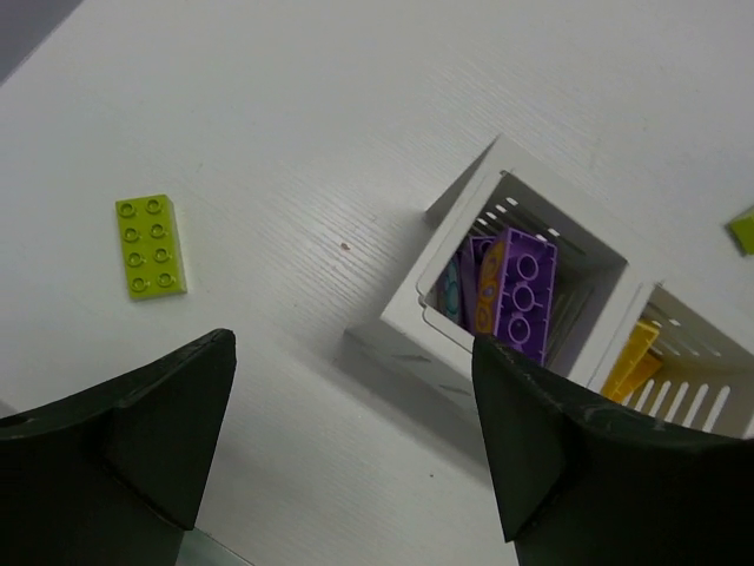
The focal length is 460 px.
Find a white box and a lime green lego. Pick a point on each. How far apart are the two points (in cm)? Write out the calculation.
White box: pixel (614, 282), depth ≈ 21.7 cm
Lime green lego: pixel (147, 230), depth ≈ 29.4 cm
Gap across the image ≈ 25.9 cm
Depth gap = 29.4 − 21.7 = 7.7 cm
Straight-line distance = √(gap across the image² + depth gap²) = √(25.9² + 7.7²) = 27.0 cm
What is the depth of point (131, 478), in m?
0.09
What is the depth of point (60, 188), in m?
0.31
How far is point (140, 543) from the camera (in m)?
0.09
